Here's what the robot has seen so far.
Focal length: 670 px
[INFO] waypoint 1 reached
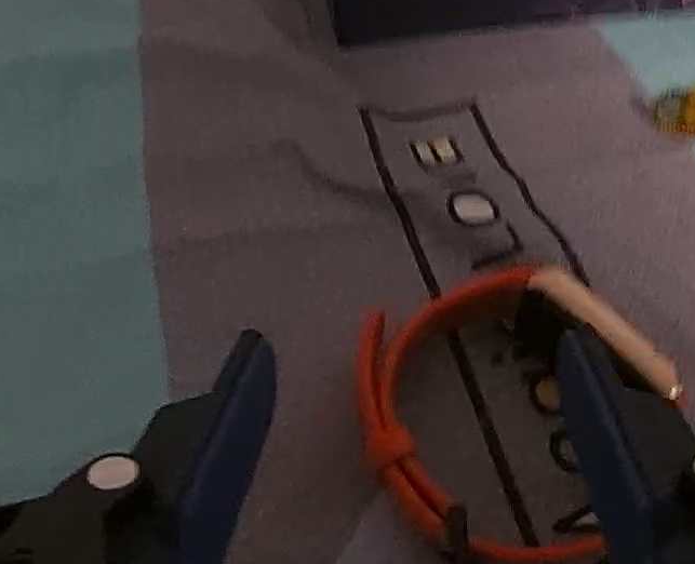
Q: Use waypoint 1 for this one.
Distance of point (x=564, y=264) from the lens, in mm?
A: 172 millimetres
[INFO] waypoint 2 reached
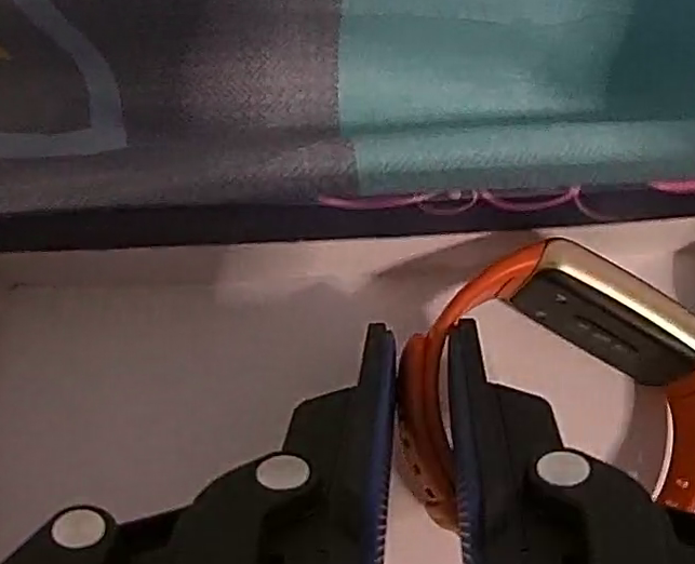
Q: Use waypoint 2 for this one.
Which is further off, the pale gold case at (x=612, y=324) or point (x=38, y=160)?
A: point (x=38, y=160)
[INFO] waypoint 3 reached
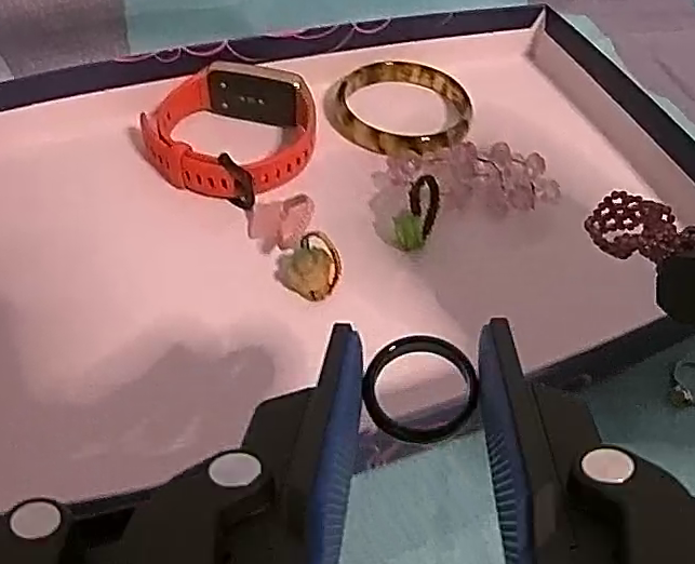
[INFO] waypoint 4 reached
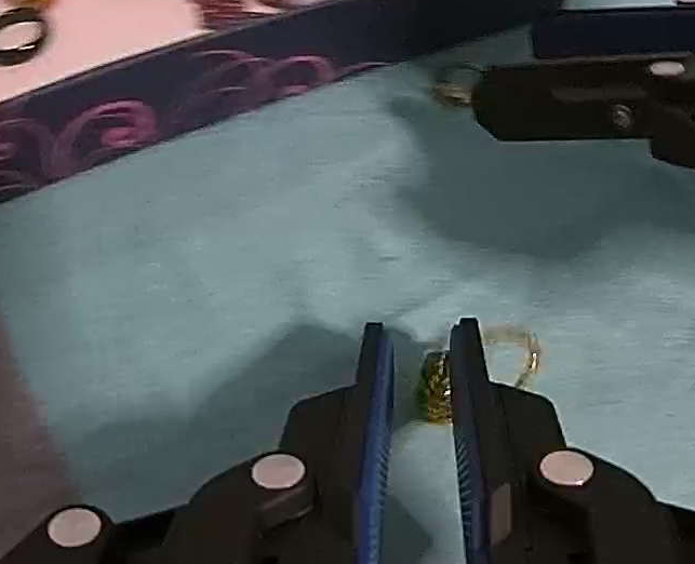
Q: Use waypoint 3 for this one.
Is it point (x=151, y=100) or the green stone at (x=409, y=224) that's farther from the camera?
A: point (x=151, y=100)
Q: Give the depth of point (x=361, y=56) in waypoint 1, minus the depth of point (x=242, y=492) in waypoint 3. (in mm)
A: 136 millimetres
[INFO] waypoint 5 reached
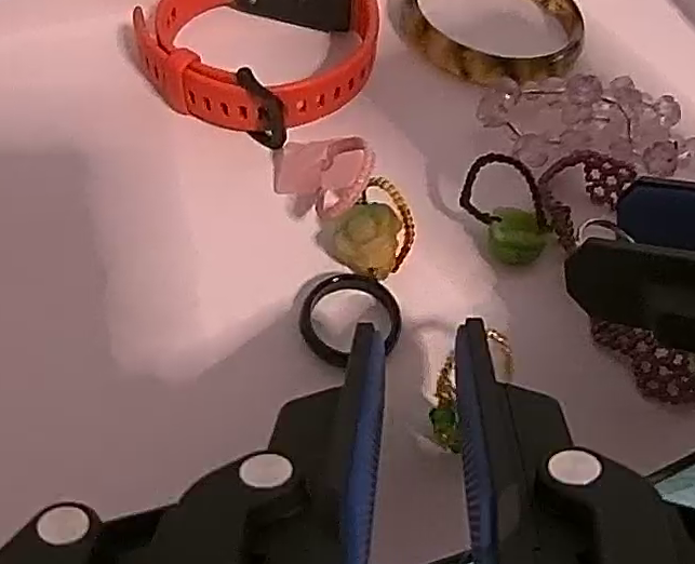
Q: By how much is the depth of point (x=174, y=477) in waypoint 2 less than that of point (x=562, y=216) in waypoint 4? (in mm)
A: 34 millimetres
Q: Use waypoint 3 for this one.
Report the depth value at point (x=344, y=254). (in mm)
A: 241 millimetres
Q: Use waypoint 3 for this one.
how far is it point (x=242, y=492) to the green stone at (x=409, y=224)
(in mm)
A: 165 millimetres
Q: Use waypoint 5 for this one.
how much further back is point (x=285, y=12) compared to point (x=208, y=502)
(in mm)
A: 117 millimetres
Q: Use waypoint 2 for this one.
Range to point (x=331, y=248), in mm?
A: 135 millimetres
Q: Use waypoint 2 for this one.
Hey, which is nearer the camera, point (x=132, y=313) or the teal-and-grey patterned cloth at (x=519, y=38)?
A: point (x=132, y=313)
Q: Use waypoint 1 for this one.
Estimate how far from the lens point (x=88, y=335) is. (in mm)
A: 164 millimetres
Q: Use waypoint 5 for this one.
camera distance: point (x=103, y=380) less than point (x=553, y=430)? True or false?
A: false
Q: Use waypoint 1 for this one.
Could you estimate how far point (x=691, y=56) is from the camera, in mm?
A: 218 millimetres
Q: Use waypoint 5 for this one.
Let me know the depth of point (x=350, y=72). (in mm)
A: 170 millimetres
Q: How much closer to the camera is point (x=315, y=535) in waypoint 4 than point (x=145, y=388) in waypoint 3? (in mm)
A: 124 millimetres
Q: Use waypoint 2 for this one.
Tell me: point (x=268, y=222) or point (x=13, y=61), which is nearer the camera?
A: point (x=268, y=222)
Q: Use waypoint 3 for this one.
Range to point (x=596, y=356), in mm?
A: 189 millimetres
